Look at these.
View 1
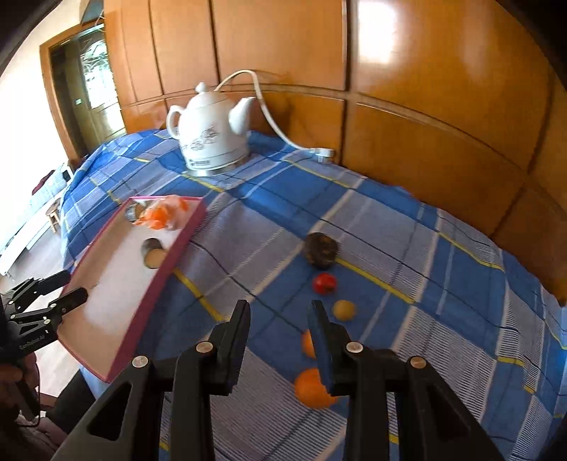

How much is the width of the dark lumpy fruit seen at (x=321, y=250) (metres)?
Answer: 0.044 meters
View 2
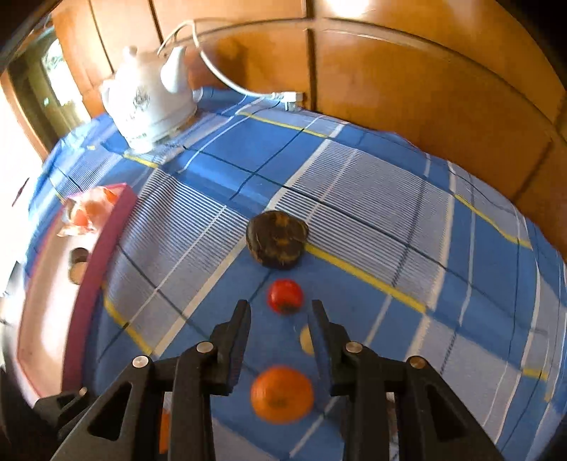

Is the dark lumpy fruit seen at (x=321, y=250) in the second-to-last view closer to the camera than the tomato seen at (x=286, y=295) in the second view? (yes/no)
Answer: no
